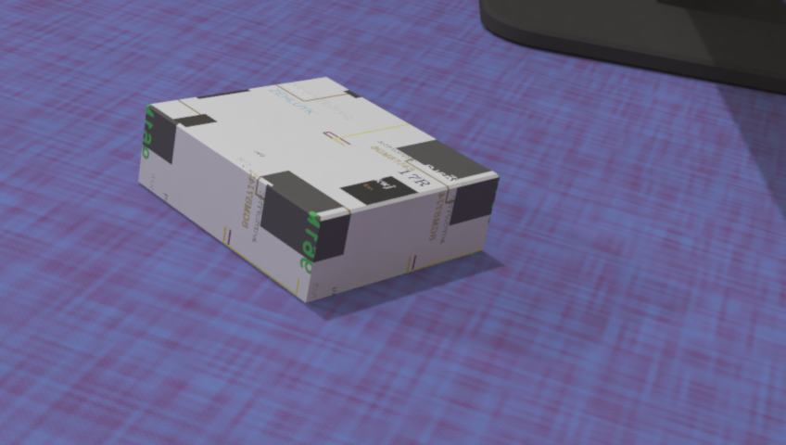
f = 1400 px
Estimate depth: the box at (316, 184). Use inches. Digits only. 15.6
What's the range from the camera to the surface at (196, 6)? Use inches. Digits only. 23.7
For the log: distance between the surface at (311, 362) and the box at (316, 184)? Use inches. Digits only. 2.3
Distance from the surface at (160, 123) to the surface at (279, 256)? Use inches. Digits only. 2.5
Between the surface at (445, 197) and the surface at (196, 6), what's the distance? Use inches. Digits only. 9.1
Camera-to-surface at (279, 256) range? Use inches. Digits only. 15.5
